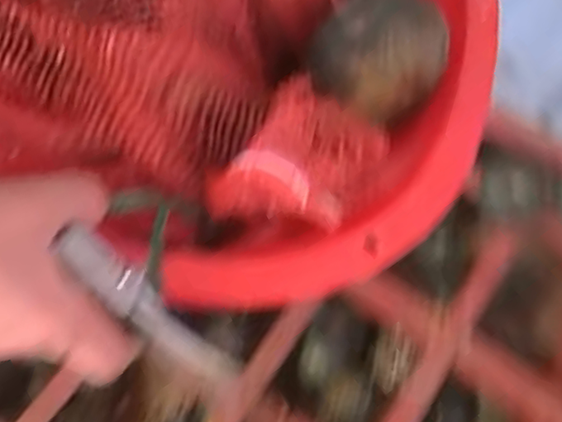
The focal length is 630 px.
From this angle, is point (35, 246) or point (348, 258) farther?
point (348, 258)

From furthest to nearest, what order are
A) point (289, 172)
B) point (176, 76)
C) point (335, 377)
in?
point (335, 377) > point (176, 76) > point (289, 172)

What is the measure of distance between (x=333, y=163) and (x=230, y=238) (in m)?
0.068

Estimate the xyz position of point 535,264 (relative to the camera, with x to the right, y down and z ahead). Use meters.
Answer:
(0.444, 0.093, 1.117)

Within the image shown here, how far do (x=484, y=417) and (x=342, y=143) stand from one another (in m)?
0.835

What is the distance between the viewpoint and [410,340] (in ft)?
3.382

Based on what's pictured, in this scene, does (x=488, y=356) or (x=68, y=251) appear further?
(x=488, y=356)

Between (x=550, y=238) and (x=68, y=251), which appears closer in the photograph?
(x=68, y=251)

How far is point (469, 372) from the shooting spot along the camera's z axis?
41.59 inches

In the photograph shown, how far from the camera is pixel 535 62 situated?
3.192ft

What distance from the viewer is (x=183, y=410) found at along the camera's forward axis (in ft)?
3.224

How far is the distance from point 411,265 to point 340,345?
0.625 feet

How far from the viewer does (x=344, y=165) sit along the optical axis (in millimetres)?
311

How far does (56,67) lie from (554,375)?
0.973 meters

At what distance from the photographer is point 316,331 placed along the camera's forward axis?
1031 mm

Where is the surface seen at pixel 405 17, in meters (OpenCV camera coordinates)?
(0.066, -0.103, 0.338)

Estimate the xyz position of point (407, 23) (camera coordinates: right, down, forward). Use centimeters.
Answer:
(6.7, -9.9, 33.7)

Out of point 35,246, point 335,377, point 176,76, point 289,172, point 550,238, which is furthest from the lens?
point 550,238

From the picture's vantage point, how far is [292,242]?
32.7 cm

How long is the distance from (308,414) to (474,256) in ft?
1.351

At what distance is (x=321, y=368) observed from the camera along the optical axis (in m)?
1.002

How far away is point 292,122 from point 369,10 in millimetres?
85

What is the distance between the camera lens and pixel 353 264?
0.334 m
